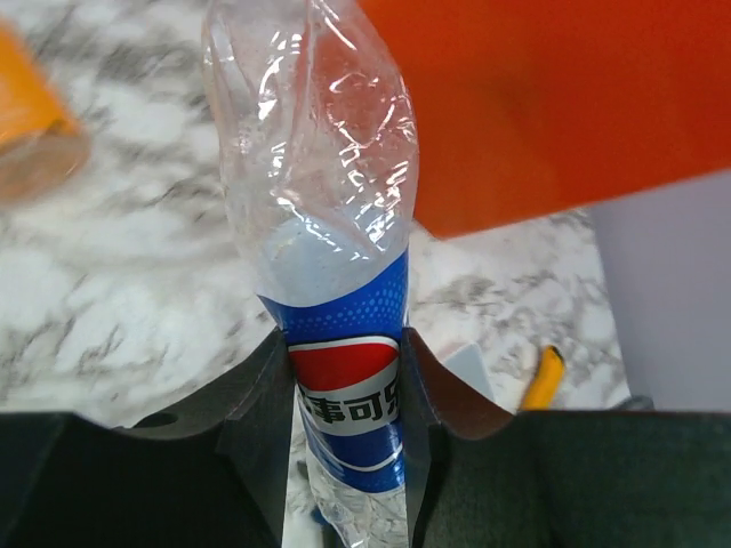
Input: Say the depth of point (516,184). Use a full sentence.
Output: In this image, the depth of point (516,184) is roughly 14.3 inches.
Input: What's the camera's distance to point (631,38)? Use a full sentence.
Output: Along the camera's viewing axis, point (631,38) is 9.5 inches out.
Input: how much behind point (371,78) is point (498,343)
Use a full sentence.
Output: Point (498,343) sits deeper in the scene than point (371,78), by 15.6 inches.
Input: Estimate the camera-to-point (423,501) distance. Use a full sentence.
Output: The z-distance from the camera to point (423,501) is 3.1 inches.
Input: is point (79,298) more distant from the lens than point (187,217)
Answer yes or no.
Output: no
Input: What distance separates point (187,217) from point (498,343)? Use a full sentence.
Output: As the crow flies, point (187,217) to point (498,343) is 14.0 inches.
